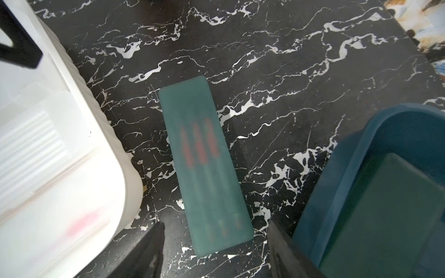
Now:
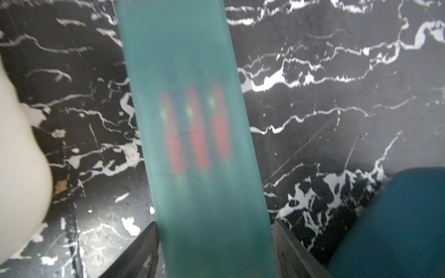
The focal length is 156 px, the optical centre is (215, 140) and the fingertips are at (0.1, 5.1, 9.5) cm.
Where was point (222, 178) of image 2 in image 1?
[214, 166]
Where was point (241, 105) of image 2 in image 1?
[220, 127]
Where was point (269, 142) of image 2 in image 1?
[251, 142]
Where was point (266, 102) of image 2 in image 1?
[245, 120]
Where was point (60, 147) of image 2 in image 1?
[141, 169]
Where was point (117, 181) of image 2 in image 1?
[171, 181]
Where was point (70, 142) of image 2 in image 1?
[146, 165]
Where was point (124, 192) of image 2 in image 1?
[175, 186]
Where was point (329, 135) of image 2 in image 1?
[290, 129]
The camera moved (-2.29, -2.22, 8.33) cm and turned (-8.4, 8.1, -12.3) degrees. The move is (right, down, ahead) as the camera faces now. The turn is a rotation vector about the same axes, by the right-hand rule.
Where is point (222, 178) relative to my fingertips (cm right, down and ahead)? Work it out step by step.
Match in image 1: (214, 166)
Lens distortion: small
With the camera's turn undone = (214, 166) rotated by (8.4, -8.1, 12.3) degrees = (189, 140)
Shift in y = 140 - 178 = -38 px
Pixels from centre = 140 - 140 = 0 px
Depth = (focal length * move down - pixels from centre * move ahead) / shift = (156 * (-2.22) - 0 * 8.33) / (-38) = (-346.32 - 0) / (-38) = -346.32 / (-38) = 9.1 cm
Right of the camera = (x - centre x) * depth / focal length = (222 - 215) * 9.1 / 156 = 0.4 cm
Down from the camera = (y - centre y) * depth / focal length = (178 - 140) * 9.1 / 156 = 2.2 cm
From the fingertips = (right, down, depth) - fingertips = (0.4, 2.2, 9.1) - (0.1, 5.1, 9.5) = (0.3, -2.9, -0.4) cm
Between the fingers? no
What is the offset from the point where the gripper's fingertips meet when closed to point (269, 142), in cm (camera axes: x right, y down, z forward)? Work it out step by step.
Match in image 1: (251, 142)
Lens distortion: small
With the camera's turn undone = (251, 142) rotated by (8.4, -8.1, 12.3) degrees = (230, 125)
Shift in x = 230 - 269 = -39 px
Pixels from centre = 230 - 215 = 15 px
Depth = (focal length * move right - pixels from centre * move ahead) / shift = (156 * (-2.29) - 15 * 8.33) / (-39) = (-357.24 - 124.95) / (-39) = -482.19 / (-39) = 12.4 cm
Right of the camera = (x - centre x) * depth / focal length = (269 - 215) * 12.4 / 156 = 4.3 cm
Down from the camera = (y - centre y) * depth / focal length = (142 - 140) * 12.4 / 156 = 0.2 cm
From the fingertips = (right, down, depth) - fingertips = (4.3, 0.2, 12.4) - (0.1, 5.1, 9.5) = (4.2, -4.9, 2.9) cm
Between the fingers? no
